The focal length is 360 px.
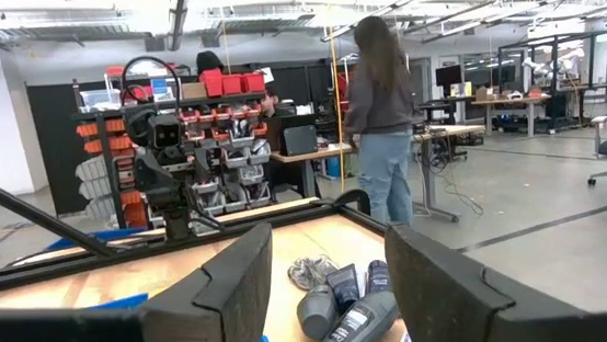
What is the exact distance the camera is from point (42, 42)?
15.544 ft

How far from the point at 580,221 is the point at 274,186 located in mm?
2402

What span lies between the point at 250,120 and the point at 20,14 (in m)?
4.055

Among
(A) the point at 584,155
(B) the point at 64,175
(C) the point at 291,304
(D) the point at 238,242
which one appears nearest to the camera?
(D) the point at 238,242

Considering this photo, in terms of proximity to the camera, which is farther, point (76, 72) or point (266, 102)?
point (76, 72)

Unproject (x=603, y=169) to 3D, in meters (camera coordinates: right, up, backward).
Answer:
(3.421, 0.018, -4.126)

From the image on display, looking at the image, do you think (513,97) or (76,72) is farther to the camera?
(513,97)

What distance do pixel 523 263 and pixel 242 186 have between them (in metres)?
1.892

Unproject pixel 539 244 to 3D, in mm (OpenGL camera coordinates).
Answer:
(1649, -518, -2506)

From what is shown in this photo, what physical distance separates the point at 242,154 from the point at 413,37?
4656 mm

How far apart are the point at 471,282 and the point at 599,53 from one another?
694.7cm

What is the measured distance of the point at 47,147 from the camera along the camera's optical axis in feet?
12.942

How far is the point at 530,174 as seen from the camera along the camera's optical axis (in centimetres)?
423.4

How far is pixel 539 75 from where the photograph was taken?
5.585 metres

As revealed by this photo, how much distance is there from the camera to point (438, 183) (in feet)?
13.675

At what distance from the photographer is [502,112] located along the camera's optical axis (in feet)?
20.009

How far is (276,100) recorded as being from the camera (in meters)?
2.667

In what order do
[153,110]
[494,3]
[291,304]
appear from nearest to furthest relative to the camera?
[291,304]
[153,110]
[494,3]

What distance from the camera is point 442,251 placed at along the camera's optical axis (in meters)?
0.083

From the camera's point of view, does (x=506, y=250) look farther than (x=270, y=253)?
Yes

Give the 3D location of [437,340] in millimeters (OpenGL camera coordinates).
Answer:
(29, -36, -76)

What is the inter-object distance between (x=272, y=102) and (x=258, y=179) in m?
0.554

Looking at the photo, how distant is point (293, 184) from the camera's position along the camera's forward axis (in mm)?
2915
